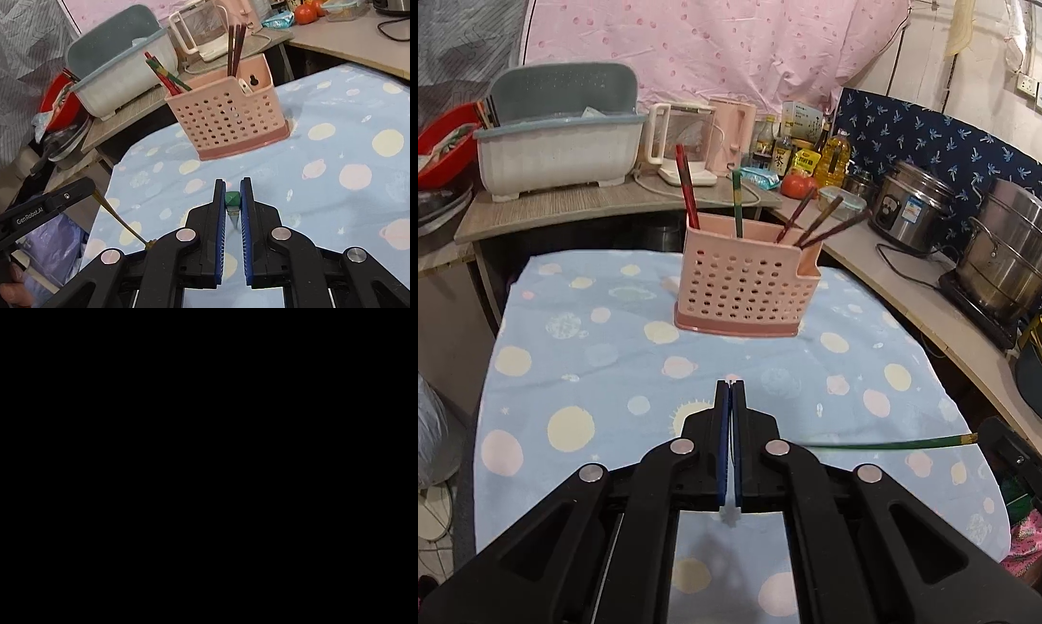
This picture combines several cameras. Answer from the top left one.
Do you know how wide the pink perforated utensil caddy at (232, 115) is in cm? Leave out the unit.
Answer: 18.2
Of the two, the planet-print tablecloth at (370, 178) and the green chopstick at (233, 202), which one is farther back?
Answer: planet-print tablecloth
